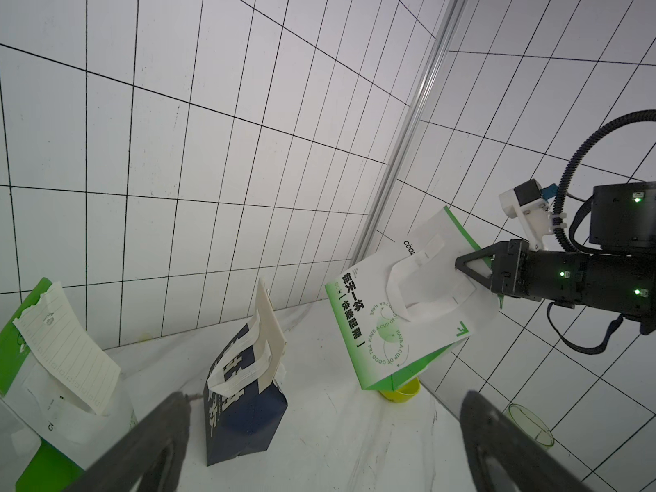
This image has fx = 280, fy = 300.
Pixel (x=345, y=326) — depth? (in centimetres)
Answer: 48.9 cm, roughly.
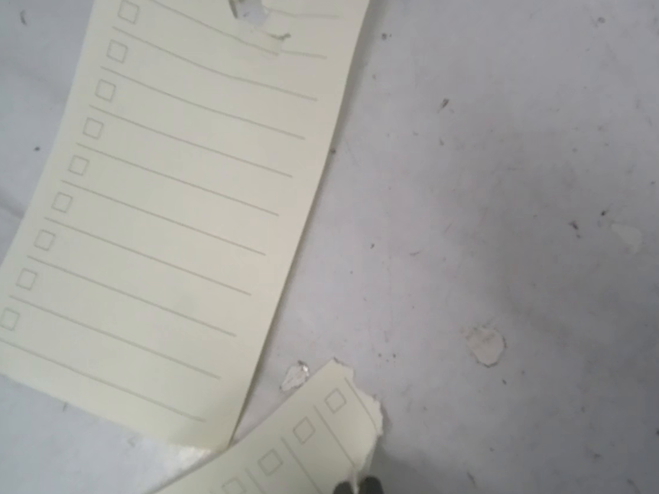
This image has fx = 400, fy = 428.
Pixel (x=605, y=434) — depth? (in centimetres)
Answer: 9.0 cm, roughly.
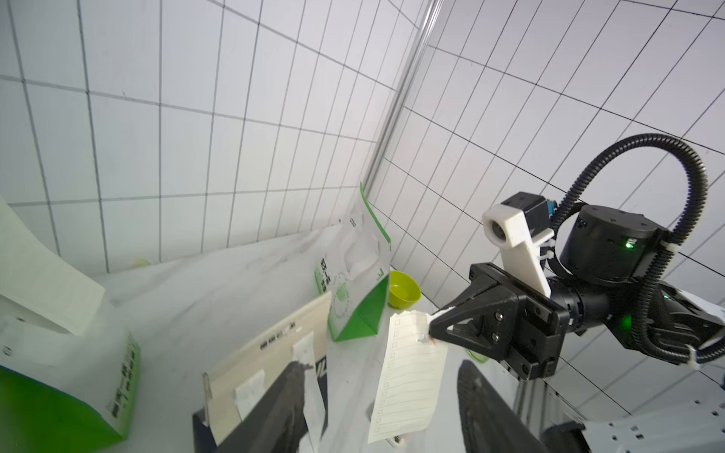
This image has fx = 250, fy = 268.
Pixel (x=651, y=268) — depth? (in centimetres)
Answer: 22.8 cm, roughly.
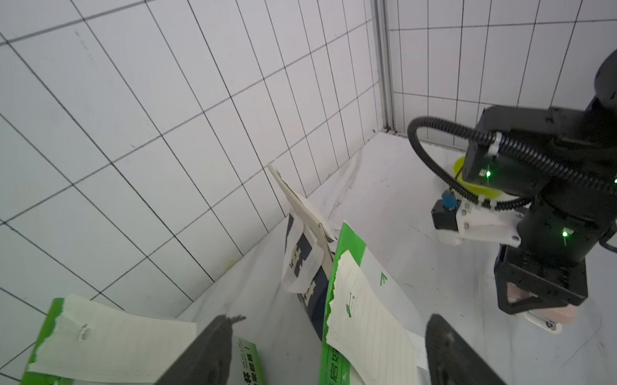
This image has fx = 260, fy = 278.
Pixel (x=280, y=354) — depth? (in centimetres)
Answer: 42.3 cm, roughly.
